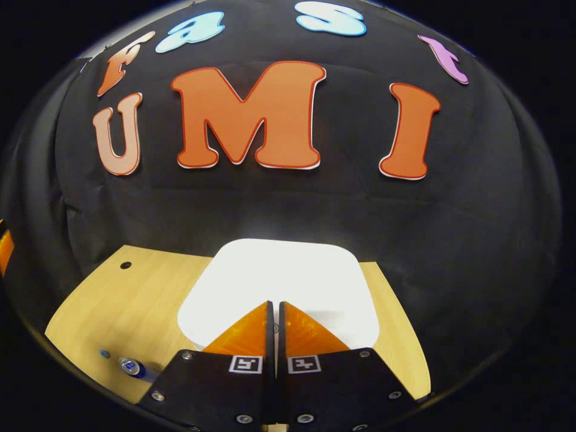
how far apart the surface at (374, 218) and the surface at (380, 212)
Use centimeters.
2.5 centimeters.
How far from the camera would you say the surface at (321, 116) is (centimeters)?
34.4 centimeters.
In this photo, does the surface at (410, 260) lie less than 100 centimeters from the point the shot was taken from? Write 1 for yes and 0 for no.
1
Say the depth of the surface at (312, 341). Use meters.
0.084 meters.
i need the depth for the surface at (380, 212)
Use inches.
18.6 inches.
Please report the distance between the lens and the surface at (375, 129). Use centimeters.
35.1 centimeters.
